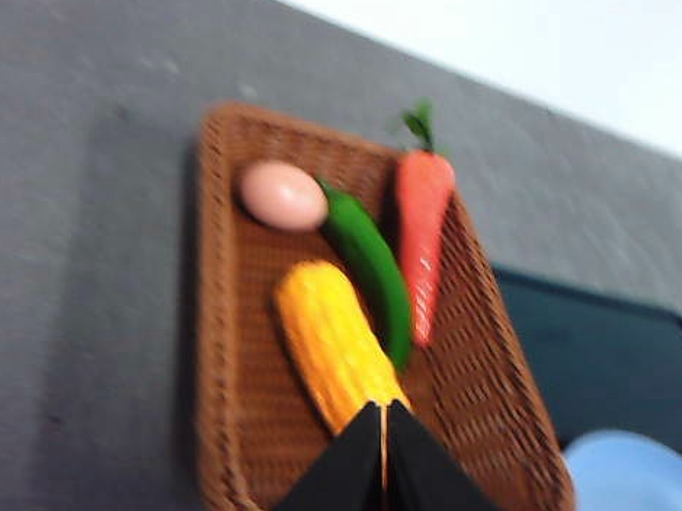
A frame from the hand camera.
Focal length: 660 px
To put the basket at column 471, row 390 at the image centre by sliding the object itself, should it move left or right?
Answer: left
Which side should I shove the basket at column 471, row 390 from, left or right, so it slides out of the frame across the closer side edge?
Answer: left
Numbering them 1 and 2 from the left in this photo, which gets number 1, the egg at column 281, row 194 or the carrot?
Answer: the egg
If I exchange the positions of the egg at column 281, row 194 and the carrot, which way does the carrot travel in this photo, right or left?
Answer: left
